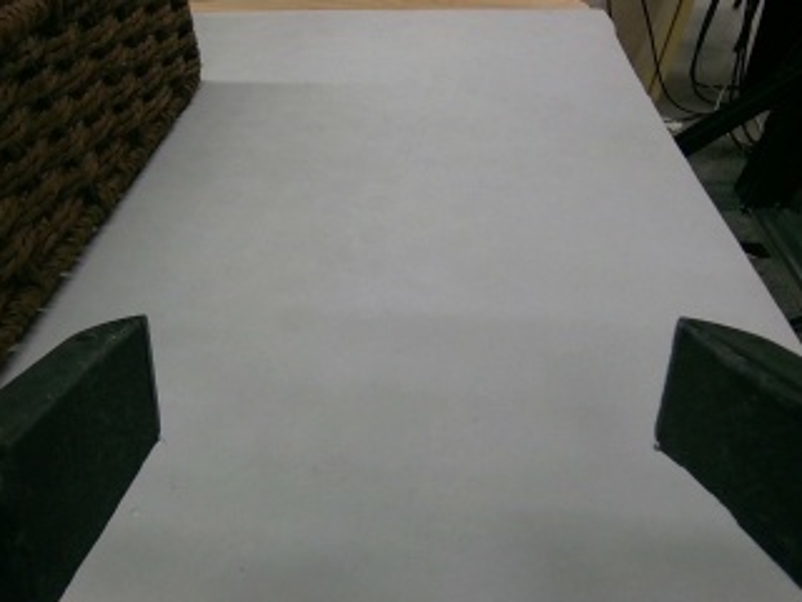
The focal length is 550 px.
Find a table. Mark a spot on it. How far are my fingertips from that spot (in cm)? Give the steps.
Where the fingertips would meet: pixel (400, 332), depth ≈ 11.2 cm
Table: pixel (429, 227), depth ≈ 23.0 cm
Ahead = object depth - fingertip depth = 23.0 - 11.2 = 11.8 cm
Right of the fingertips ≈ 2.2 cm
Down from the fingertips ≈ -3.7 cm
Straight-line distance = sqrt(ahead^2 + right^2 + down^2) = sqrt(11.8^2 + 2.2^2 + (-3.7)^2) = 12.6 cm
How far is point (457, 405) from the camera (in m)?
0.166
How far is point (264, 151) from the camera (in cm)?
27.9
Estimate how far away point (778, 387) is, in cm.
6.5
